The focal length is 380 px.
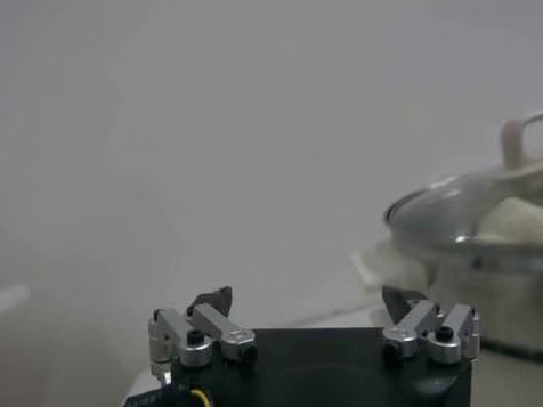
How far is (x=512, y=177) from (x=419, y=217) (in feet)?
0.42

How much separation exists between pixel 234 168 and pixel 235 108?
0.314 feet

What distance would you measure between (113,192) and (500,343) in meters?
0.57

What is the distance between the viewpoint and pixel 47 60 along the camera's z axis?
1.932 feet

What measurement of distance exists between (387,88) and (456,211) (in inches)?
11.49

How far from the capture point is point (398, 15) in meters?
0.60

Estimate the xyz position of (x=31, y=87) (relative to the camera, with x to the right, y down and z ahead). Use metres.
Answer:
(-0.371, -0.180, 0.594)

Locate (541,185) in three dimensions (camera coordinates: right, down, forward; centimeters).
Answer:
(29.9, -2.0, 39.8)

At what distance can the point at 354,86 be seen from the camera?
61.3cm

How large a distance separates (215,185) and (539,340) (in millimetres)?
502

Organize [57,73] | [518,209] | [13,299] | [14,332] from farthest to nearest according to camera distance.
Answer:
[14,332], [57,73], [13,299], [518,209]

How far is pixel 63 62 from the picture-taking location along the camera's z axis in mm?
590

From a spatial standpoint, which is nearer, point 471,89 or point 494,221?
point 494,221

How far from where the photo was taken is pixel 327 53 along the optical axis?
0.60 metres

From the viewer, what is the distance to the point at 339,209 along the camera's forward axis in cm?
64.1

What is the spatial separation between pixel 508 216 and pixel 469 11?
429 mm

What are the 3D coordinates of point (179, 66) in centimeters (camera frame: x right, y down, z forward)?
(-14.4, -21.6, 59.8)

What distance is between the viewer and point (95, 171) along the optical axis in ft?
2.02

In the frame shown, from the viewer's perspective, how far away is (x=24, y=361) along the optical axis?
64.8 centimetres

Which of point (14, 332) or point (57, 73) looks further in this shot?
point (14, 332)

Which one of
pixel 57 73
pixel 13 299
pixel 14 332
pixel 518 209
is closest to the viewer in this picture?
pixel 518 209

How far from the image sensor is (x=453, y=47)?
2.004 ft
